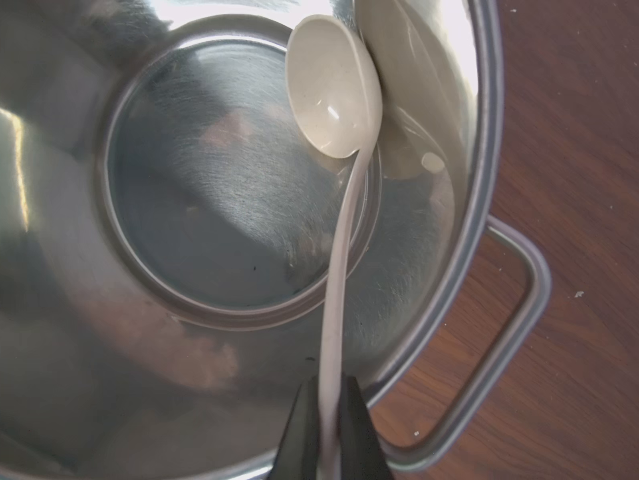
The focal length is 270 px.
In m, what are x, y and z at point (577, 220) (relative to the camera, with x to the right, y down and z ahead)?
(0.263, -0.018, 0.277)

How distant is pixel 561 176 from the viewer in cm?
27.4

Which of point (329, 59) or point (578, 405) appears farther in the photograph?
point (578, 405)

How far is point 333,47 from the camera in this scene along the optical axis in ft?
0.473

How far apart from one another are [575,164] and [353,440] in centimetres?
34.6

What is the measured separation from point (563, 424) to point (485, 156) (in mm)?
345

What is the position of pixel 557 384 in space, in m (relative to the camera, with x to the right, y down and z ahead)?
(0.250, 0.142, 0.285)

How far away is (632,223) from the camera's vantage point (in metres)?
0.280

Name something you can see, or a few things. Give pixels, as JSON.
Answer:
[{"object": "ladle", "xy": [333, 89]}]

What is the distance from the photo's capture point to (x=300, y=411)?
0.247 ft

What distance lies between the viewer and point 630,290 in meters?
0.284

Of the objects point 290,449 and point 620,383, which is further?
point 620,383

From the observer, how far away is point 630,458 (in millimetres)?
291

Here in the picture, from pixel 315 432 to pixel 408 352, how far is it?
50 millimetres

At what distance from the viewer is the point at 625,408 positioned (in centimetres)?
28.9

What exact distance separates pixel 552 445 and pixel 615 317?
14.2 cm

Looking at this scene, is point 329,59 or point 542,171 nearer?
point 329,59

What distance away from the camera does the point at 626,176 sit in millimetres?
278
